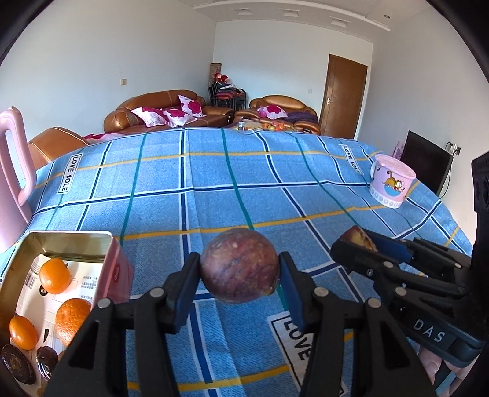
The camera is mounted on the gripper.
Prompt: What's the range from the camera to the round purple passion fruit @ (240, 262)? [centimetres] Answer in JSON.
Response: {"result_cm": 9.6}

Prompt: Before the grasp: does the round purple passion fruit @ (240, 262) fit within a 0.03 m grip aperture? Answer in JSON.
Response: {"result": false}

